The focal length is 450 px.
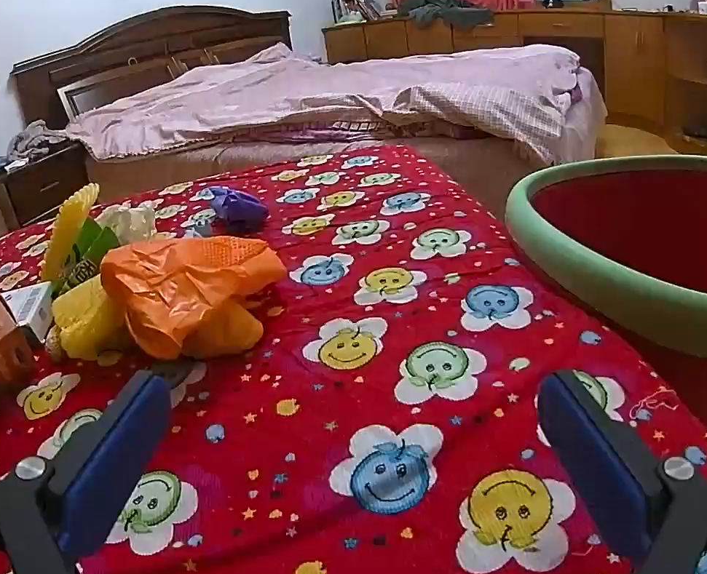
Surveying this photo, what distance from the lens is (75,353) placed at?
7.58 inches

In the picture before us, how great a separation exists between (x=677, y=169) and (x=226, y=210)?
38.8cm

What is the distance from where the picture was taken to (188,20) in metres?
2.265

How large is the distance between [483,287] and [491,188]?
2.225 feet

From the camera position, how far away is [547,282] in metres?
0.218

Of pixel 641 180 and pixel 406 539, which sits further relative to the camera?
pixel 641 180

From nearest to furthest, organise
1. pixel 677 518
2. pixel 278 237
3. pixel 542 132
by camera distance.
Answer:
1. pixel 677 518
2. pixel 278 237
3. pixel 542 132

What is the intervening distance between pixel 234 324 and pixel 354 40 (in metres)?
3.751

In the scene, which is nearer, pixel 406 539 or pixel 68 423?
pixel 406 539

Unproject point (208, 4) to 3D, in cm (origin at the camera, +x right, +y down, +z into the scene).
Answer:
(-96.3, -184.1, 240.0)

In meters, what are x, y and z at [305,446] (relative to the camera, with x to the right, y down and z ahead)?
(-0.017, 0.059, 0.156)

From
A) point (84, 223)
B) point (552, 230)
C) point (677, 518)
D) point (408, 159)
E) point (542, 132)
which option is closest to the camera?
point (677, 518)

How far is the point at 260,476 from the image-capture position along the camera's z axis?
0.478 feet

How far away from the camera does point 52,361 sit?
0.707 ft

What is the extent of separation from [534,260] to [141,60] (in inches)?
102.34

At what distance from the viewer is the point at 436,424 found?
0.155 m

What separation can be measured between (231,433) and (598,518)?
5.28 inches

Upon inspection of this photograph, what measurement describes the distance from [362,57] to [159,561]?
12.533ft

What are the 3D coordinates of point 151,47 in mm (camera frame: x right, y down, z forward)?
(-1173, -1357, 2120)

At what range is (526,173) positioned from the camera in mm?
800

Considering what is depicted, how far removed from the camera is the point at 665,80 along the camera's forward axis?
79.55 inches

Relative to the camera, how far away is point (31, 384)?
0.649 ft
